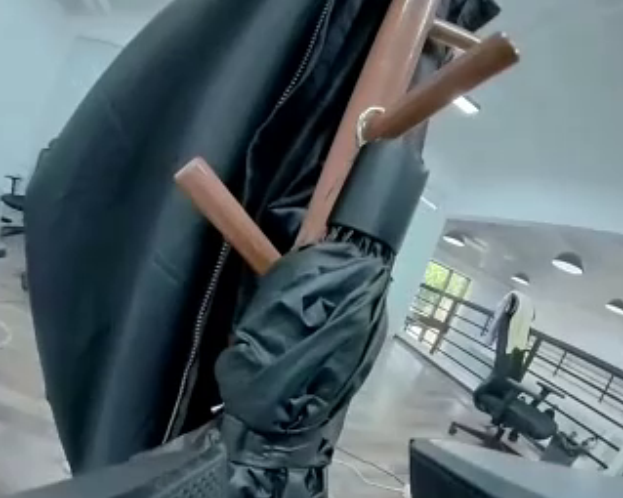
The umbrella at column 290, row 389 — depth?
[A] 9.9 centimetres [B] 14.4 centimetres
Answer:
A
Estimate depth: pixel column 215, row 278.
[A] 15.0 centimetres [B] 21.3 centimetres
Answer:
B
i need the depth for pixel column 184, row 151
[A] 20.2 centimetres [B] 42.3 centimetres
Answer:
A
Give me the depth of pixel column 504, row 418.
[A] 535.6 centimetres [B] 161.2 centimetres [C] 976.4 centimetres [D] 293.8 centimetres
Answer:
B
